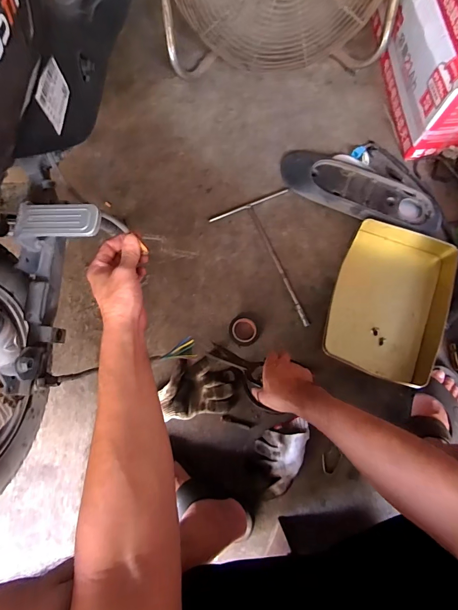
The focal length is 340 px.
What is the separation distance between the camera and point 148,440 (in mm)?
346

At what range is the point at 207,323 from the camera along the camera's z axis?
72.4cm

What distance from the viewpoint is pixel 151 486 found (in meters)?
0.326

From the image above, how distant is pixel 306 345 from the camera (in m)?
0.711

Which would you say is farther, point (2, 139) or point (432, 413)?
point (432, 413)

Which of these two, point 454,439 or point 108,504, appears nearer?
point 108,504

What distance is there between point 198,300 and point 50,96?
42.1cm

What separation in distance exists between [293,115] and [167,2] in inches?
13.90

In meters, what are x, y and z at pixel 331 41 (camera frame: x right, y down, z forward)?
(0.227, -0.586, 0.758)

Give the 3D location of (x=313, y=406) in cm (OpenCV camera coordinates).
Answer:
(11.5, 13.9, 46.8)

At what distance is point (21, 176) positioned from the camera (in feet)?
1.694

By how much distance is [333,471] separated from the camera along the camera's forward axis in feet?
2.181

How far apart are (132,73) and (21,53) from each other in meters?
0.532

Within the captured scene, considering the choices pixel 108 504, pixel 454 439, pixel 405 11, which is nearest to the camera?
pixel 108 504

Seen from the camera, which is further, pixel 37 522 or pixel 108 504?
pixel 37 522

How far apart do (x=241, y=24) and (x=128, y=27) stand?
407 mm

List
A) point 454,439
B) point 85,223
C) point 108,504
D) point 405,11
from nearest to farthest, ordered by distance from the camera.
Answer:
1. point 108,504
2. point 85,223
3. point 454,439
4. point 405,11

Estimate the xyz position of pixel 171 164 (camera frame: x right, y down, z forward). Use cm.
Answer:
(-13.6, -33.1, 80.6)

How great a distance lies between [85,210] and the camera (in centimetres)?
39.8

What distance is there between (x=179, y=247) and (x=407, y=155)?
22.70 inches

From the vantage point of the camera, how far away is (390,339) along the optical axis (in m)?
0.716

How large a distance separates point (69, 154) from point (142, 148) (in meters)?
0.164

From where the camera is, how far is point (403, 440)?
37.6 cm
